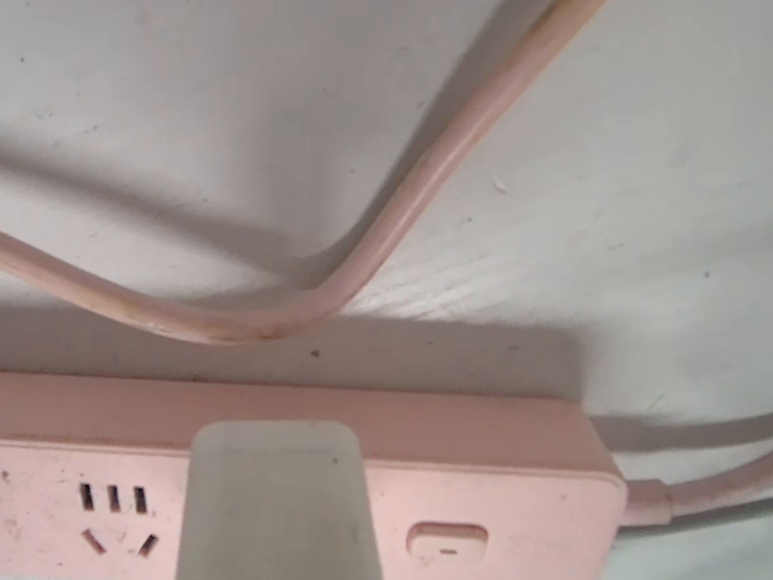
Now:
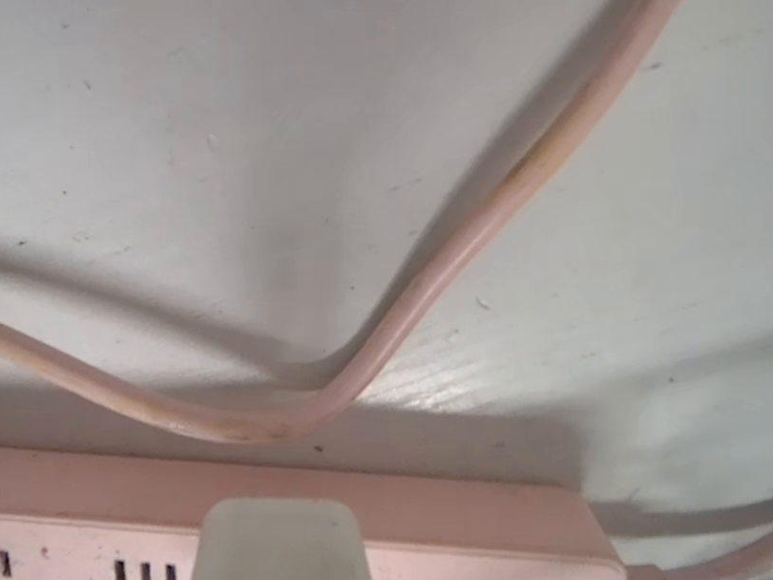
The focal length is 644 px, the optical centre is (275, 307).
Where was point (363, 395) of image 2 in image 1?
[364, 291]
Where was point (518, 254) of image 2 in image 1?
[542, 127]
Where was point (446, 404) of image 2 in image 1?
[454, 304]
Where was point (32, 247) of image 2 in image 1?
out of view
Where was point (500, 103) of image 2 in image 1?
out of view
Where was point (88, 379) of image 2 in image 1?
[59, 276]
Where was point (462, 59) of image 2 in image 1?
out of view
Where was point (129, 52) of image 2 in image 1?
out of view
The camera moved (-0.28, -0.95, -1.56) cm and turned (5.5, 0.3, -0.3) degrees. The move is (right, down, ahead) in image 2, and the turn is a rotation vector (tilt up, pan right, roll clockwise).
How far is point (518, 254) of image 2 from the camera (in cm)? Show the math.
Match in image 1: (542, 127)
Lens distortion: small, but non-square pixels can throw off triangulation
Estimated depth ≈ 14.8 cm
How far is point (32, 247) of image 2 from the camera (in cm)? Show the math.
Match in image 1: out of view, so can't triangulate
Estimated depth ≈ 15.5 cm
